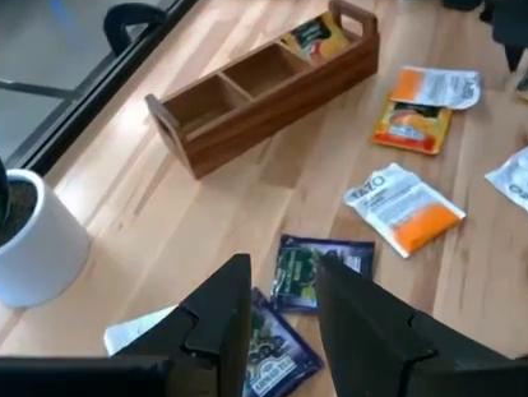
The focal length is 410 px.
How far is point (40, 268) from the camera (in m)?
0.330
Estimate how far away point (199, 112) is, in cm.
44.6
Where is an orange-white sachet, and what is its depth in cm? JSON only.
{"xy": [404, 208], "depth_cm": 34.5}
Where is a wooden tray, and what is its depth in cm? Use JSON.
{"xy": [288, 88], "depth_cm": 41.4}
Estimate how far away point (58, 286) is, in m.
0.352
